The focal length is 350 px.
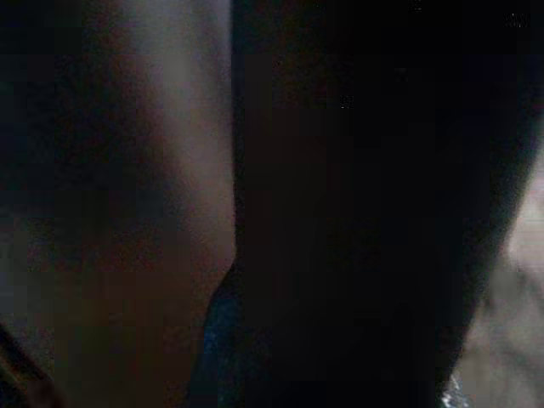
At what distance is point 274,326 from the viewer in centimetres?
6.4

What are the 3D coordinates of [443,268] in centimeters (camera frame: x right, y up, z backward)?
(3.0, -1.2, -6.1)

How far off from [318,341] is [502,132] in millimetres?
48

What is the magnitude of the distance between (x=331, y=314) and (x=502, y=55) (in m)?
0.05

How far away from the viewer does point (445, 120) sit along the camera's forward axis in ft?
0.17

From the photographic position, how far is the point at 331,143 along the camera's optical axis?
54 mm

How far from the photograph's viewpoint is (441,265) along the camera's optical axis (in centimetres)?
6.1

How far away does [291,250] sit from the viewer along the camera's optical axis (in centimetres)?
6.0

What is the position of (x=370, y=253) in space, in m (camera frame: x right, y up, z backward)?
(0.017, -0.009, -0.059)

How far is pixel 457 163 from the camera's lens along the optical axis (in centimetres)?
5.5

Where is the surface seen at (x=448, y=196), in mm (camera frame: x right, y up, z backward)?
(29, 1, -57)

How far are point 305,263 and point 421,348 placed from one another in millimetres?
29

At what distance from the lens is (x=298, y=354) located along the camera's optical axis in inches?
2.64

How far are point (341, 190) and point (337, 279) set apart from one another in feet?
0.05

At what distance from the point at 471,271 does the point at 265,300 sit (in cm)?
3.7

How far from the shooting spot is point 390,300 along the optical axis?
62 mm

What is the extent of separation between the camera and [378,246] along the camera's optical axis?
0.192ft
